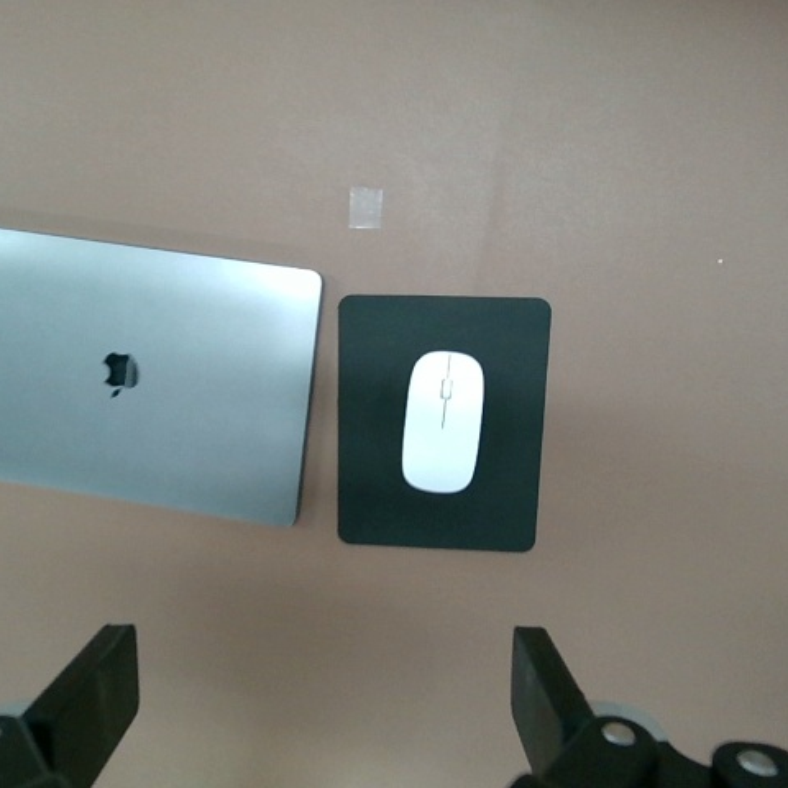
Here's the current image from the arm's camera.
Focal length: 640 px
sideways alignment to the mouse at pixel [447, 381]: 3 inches right
jaw tips to the mouse at pixel [447, 381] forward along the tool axis: 14 inches
